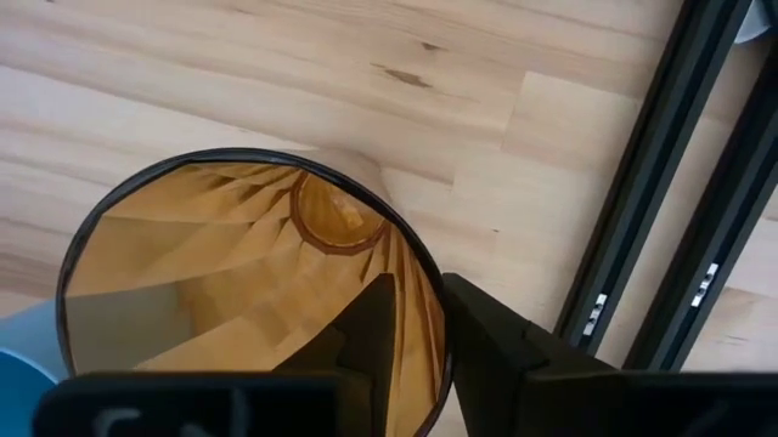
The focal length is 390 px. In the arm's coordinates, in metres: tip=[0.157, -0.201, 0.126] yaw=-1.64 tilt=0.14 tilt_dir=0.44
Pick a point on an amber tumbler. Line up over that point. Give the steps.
Amber tumbler: pixel (182, 308)
Going straight down, the gripper lands at: (418, 198)
Gap right in the picture ≈ -0.071 m
Gap up in the picture ≈ -0.009 m
Picture right, in the arm's axes = (cos(yaw), sin(yaw)) = (cos(-1.64), sin(-1.64)) = (-0.069, -0.998)
Picture up, in the arm's axes = (-sin(yaw), cos(yaw)) = (0.998, -0.069)
Move = gap right × picture right + gap up × picture up = -0.071 × (-0.069, -0.998) + (-0.009) × (0.998, -0.069) = (-0.004, 0.071) m
Goal = tip + move = (0.157, -0.201) + (-0.004, 0.071) = (0.153, -0.130) m
Length of the move = √((-0.004)² + 0.071²) = 0.071 m
Lined up before moving (within 0.02 m)? 0.071 ≥ 0.02, so no
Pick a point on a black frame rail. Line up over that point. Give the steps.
Black frame rail: pixel (709, 20)
Going straight down, the gripper lands at: (418, 198)
Gap right in the picture ≈ 0.147 m
Gap up in the picture ≈ 0.096 m
Picture right, in the arm's axes = (cos(yaw), sin(yaw)) = (cos(-1.64), sin(-1.64)) = (-0.069, -0.998)
Picture up, in the arm's axes = (-sin(yaw), cos(yaw)) = (0.998, -0.069)
Move = gap right × picture right + gap up × picture up = 0.147 × (-0.069, -0.998) + 0.096 × (0.998, -0.069) = (0.086, -0.153) m
Goal = tip + move = (0.157, -0.201) + (0.086, -0.153) = (0.243, -0.354) m
Length of the move = √(0.086² + (-0.153)²) = 0.176 m
Lined up before moving (within 0.02 m)? 0.176 ≥ 0.02, so no
